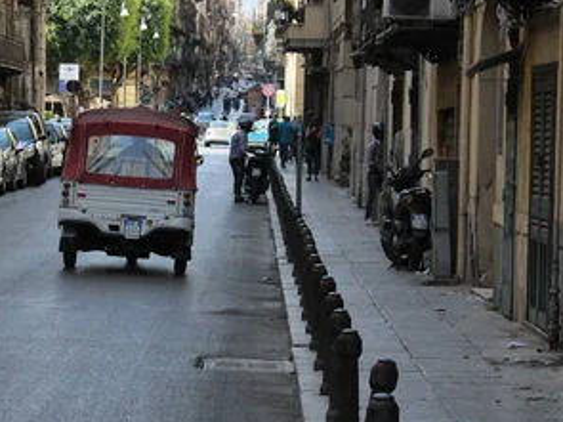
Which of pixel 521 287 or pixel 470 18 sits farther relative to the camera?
pixel 470 18

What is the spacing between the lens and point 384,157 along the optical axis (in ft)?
113

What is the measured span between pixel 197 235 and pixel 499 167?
40.5 feet

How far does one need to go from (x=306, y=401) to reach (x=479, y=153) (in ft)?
30.3

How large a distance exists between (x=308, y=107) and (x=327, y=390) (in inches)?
2387

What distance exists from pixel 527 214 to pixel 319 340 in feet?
14.8

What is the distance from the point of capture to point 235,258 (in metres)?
26.9

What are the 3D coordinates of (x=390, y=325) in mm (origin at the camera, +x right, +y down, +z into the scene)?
(1007, 1060, 17213)

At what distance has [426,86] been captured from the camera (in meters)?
27.7

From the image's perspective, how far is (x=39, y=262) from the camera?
24.3 meters

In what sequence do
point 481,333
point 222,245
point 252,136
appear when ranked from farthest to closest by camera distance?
1. point 252,136
2. point 222,245
3. point 481,333

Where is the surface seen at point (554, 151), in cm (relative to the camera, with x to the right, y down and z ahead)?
(232, -50, 1578)

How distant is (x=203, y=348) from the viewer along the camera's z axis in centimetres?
1592

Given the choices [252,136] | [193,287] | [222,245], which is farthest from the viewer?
[252,136]

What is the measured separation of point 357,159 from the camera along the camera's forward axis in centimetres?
4339

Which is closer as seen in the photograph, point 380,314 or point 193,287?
point 380,314

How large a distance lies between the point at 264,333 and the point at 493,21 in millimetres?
5534

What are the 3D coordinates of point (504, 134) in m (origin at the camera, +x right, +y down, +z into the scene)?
(2.29, -0.78, 19.03)

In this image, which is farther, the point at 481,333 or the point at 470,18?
the point at 470,18

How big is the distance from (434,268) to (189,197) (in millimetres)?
3284

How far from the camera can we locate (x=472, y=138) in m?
21.6

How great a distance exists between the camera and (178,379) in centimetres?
1386

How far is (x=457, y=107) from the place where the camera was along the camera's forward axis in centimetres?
2383
